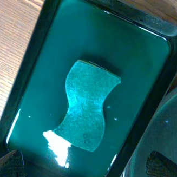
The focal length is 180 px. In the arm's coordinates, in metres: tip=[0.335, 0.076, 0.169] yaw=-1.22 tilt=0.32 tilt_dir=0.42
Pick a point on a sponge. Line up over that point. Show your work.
Sponge: at (86, 105)
Going straight down, the gripper lands at: (87, 107)
Offset right in the picture ≈ -0.001 m
Offset up in the picture ≈ 0.001 m
Picture right, in the arm's axes = (cos(yaw), sin(yaw)) = (cos(-1.22), sin(-1.22)) = (0.344, -0.939)
Picture up, in the arm's axes = (-sin(yaw), cos(yaw)) = (0.939, 0.344)
Move = offset right × picture right + offset up × picture up = -0.001 × (0.344, -0.939) + 0.001 × (0.939, 0.344) = (0.001, 0.001) m
Target = tip + move = (0.335, 0.076) + (0.001, 0.001) = (0.336, 0.077) m
Length of the move = √(0.001² + 0.001²) = 0.001 m
Already lined up (within 0.02 m)? 0.001 < 0.02, so yes
